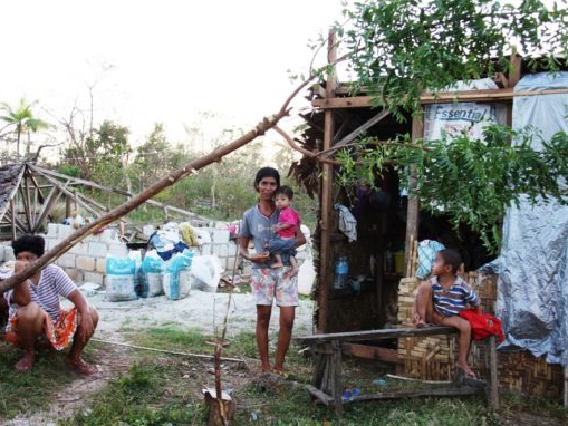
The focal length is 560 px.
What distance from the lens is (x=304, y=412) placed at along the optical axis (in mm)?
4112

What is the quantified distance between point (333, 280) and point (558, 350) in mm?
2478

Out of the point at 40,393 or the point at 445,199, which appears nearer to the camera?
the point at 445,199

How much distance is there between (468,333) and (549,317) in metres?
0.82

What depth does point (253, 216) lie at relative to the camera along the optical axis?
16.3 feet

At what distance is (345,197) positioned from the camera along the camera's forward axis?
275 inches

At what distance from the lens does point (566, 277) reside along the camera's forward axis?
185 inches

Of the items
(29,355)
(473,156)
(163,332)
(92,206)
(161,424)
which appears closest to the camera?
(473,156)

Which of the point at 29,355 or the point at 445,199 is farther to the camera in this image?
the point at 29,355

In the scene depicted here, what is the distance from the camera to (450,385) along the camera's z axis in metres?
4.74

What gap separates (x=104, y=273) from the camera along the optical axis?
10453 millimetres

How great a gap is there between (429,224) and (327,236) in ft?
5.68

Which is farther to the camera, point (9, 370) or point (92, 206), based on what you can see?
point (92, 206)

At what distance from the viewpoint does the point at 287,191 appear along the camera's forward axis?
16.4ft

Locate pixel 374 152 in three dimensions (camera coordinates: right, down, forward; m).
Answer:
(0.52, -0.35, 3.21)

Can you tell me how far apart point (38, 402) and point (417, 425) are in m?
2.65

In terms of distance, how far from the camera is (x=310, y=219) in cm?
2142

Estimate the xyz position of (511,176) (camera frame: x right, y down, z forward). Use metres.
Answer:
(1.31, -0.21, 3.25)

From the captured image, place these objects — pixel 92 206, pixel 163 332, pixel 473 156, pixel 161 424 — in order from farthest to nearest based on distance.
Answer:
pixel 92 206 → pixel 163 332 → pixel 161 424 → pixel 473 156

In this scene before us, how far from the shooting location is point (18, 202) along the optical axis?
48.4ft

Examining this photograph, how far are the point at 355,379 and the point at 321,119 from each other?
9.79 feet

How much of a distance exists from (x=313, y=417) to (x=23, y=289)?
2.37 m

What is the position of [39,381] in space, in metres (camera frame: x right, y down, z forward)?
(-1.88, 1.30, 4.22)
